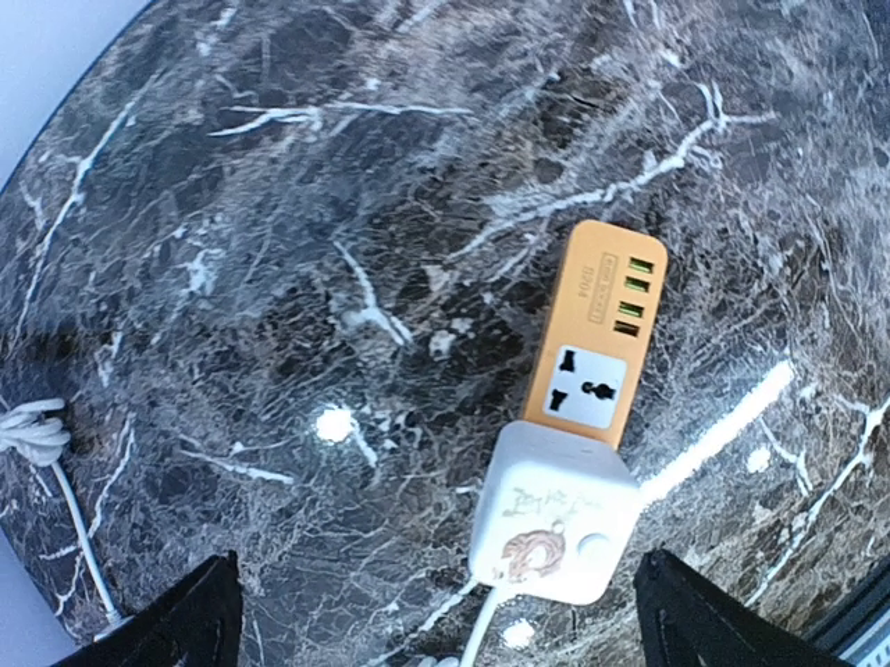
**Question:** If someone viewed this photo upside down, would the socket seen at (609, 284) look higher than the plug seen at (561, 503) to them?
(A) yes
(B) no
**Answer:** B

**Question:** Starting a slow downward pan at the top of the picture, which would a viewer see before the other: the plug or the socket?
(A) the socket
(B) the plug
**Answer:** A

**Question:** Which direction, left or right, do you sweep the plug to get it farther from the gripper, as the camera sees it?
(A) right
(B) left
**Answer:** A

